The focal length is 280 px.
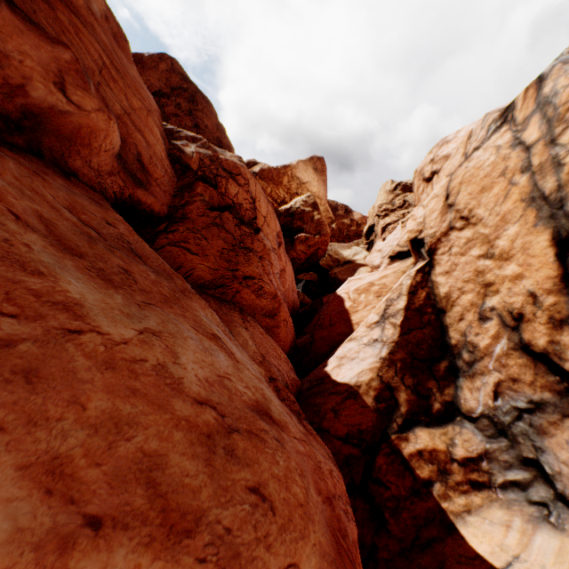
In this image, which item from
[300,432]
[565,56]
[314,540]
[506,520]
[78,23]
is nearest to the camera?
[314,540]

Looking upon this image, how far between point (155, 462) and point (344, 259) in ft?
144

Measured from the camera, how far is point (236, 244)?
17469 millimetres

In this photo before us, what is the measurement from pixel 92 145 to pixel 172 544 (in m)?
12.9

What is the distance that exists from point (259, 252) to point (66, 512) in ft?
53.3

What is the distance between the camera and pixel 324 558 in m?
5.16

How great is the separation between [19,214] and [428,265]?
48.8 feet

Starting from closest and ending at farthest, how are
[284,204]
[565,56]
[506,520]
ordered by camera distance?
[506,520]
[565,56]
[284,204]

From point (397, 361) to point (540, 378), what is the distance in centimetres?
472

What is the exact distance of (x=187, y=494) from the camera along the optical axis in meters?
4.10

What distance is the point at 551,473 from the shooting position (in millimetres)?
8906

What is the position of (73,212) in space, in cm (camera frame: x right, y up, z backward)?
(-578, 196, -779)

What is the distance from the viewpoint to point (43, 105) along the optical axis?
30.8 feet

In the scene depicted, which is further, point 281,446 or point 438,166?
point 438,166

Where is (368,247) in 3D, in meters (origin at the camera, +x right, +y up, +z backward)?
(13.82, 6.07, -46.81)

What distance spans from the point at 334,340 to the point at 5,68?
18.0m

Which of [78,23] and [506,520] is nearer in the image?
[506,520]

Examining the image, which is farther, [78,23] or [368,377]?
[78,23]

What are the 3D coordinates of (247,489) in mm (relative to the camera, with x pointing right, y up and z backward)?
(-602, -3343, -4641)

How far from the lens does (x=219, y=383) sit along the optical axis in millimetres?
6207

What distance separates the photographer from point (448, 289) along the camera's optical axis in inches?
508

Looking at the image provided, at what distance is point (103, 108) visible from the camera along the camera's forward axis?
11305 mm

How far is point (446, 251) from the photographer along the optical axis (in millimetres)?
13258
